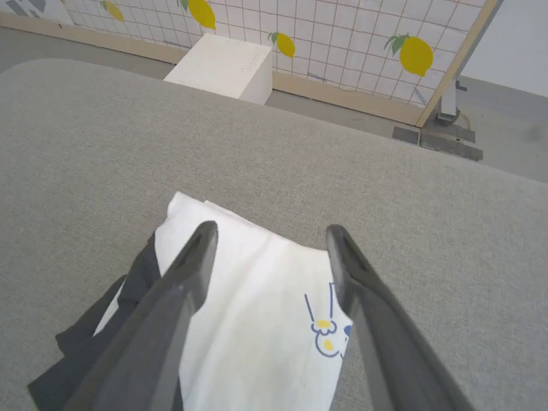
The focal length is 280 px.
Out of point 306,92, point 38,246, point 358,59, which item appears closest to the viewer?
point 38,246

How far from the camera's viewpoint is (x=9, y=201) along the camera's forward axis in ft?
0.929

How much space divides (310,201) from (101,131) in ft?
0.899

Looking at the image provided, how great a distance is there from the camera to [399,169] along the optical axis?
312 mm

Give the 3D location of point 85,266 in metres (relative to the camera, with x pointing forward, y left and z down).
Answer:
(0.246, 0.173, 0.056)

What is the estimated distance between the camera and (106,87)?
39.0cm

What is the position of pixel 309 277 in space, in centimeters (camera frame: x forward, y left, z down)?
(24.2, -3.0, 6.2)

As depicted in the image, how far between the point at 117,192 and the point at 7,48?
139.5 centimetres

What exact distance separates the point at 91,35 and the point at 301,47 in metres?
0.834

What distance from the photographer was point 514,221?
284mm

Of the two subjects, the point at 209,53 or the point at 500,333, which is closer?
the point at 500,333

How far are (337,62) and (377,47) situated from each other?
10.9cm

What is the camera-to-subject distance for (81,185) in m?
0.292

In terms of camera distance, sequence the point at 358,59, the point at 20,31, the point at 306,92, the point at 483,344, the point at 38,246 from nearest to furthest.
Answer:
the point at 483,344
the point at 38,246
the point at 358,59
the point at 306,92
the point at 20,31

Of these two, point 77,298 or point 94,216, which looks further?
point 94,216

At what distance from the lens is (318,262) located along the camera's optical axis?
9.78 inches

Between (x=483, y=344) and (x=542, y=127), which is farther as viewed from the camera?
(x=542, y=127)

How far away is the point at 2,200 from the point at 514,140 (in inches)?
44.82

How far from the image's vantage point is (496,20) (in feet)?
2.341

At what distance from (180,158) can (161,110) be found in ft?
0.310

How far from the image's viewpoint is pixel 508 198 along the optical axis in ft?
0.989

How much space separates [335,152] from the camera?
32.5 centimetres

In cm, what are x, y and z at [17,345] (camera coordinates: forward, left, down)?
(21.3, 21.2, 11.6)
